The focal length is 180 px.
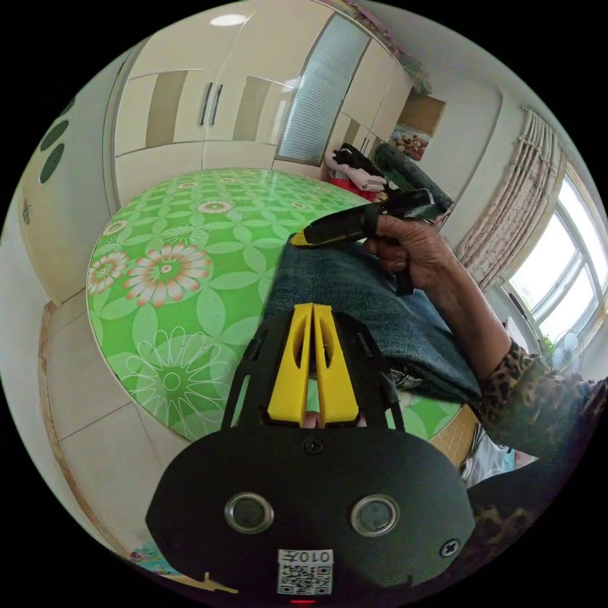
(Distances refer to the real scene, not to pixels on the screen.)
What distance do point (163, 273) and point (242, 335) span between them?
164 mm

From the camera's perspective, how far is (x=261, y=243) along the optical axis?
0.312m

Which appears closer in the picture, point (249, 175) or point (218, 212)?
point (218, 212)

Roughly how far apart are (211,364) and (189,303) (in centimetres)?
8.8

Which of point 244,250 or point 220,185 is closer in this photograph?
point 244,250

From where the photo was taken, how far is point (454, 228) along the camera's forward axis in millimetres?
1699

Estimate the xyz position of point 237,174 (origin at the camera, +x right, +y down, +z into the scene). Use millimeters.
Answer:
(-320, -634, 654)

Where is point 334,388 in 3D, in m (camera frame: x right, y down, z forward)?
(0.012, 0.033, 0.070)

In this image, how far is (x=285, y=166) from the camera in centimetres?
117.5

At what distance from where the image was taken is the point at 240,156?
0.899 m

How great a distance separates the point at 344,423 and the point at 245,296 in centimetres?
20.1

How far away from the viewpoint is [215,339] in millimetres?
181

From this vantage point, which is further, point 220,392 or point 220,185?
point 220,185

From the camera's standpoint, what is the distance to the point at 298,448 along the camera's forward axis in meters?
0.046

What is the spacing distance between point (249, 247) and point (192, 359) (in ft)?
0.699

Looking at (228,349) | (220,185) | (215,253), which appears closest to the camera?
(228,349)

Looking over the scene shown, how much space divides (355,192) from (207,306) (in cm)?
172.1

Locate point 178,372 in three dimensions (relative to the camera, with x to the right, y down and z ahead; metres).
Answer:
(-0.129, 0.063, 0.147)

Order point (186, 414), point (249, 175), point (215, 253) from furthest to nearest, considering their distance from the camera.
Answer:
point (249, 175) → point (215, 253) → point (186, 414)

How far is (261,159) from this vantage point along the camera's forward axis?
1.012 metres

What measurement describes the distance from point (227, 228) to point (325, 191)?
0.687 metres

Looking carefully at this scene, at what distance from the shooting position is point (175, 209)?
12.96 inches

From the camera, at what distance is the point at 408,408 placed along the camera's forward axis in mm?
198
